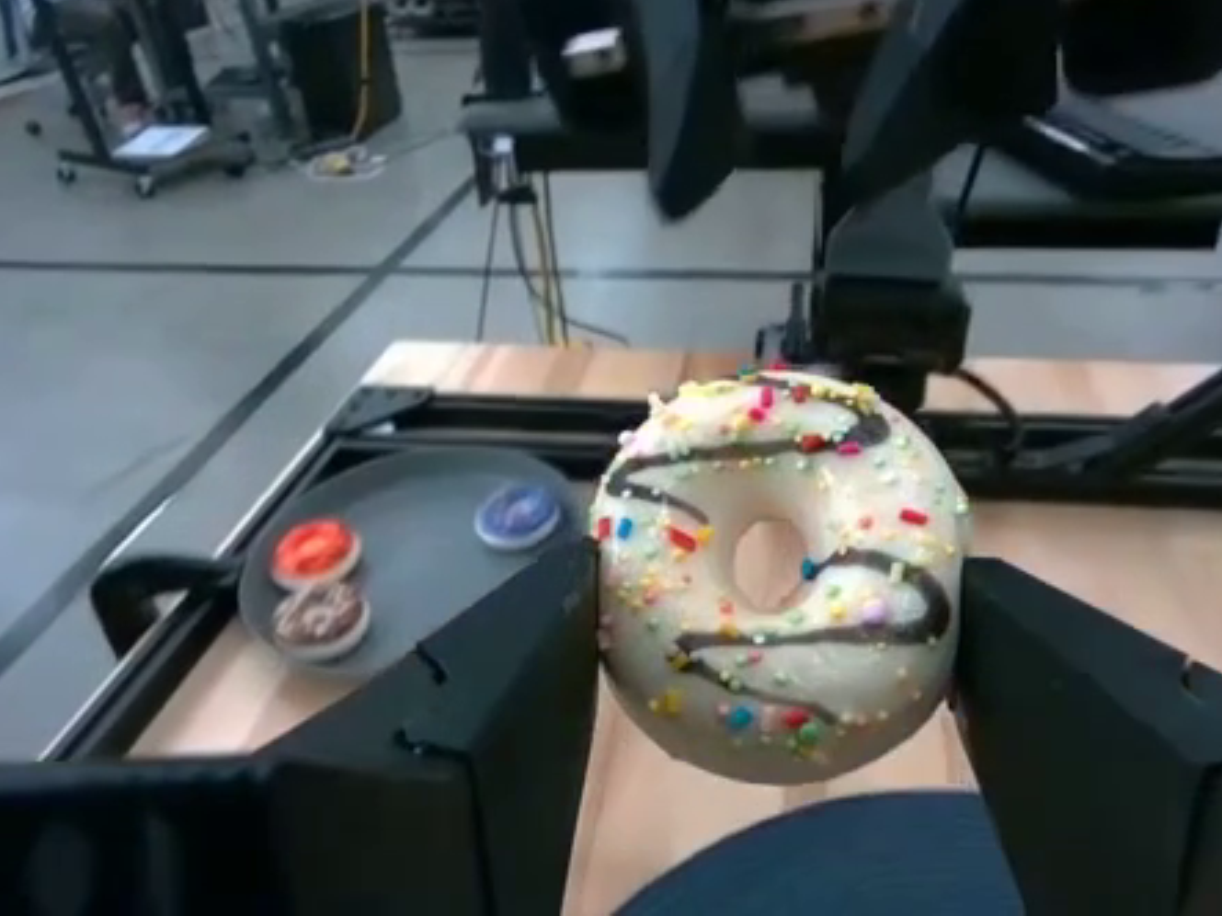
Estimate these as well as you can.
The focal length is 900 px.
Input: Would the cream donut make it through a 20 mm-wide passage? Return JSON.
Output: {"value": false}
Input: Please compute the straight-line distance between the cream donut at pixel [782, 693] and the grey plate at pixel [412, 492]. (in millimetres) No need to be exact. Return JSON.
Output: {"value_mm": 528}
